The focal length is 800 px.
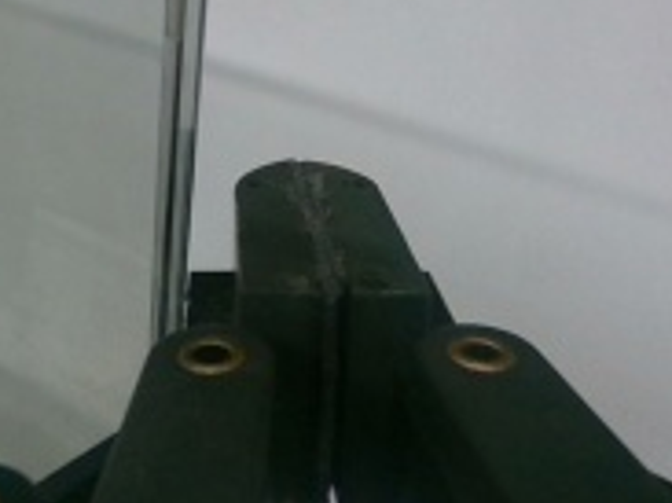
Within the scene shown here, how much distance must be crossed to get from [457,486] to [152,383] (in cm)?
2.6

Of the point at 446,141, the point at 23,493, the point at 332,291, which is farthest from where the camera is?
the point at 446,141

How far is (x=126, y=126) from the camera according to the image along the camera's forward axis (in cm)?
21.6

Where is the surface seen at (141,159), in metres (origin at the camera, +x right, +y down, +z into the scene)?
(-0.053, -0.025, 0.209)

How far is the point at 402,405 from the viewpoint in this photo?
79 mm

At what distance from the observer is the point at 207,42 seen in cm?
23.4

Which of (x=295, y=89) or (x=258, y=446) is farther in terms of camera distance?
(x=295, y=89)

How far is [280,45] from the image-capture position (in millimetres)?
232

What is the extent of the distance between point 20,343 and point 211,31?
0.360 ft

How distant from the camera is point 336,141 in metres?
0.213

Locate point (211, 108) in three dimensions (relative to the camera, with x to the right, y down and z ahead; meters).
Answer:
(-0.035, -0.040, 0.220)

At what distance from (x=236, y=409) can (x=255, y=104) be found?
16.4 cm

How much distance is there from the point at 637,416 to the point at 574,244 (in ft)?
0.135

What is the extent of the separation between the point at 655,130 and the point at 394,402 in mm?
157

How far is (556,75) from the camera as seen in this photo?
0.728 feet

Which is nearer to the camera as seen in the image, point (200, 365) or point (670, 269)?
point (200, 365)

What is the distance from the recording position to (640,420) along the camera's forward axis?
0.174 metres

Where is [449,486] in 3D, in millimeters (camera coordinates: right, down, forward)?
(9, 19, 68)

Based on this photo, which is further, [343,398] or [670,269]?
[670,269]

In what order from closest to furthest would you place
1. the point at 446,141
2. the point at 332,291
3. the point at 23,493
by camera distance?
the point at 23,493, the point at 332,291, the point at 446,141

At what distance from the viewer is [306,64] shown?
227mm

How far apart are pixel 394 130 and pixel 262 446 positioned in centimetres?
16.0

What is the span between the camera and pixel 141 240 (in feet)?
0.645
